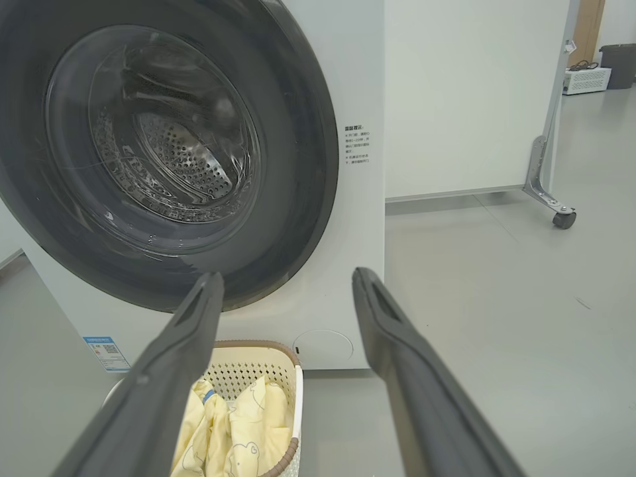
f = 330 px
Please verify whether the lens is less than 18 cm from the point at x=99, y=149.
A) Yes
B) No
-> B
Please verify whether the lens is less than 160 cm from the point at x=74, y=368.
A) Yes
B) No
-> A
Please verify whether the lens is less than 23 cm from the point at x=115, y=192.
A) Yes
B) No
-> B
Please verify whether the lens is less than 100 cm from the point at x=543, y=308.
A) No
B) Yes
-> B
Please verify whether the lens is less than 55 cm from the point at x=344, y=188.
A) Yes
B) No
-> A
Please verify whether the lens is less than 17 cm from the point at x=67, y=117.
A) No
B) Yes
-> A
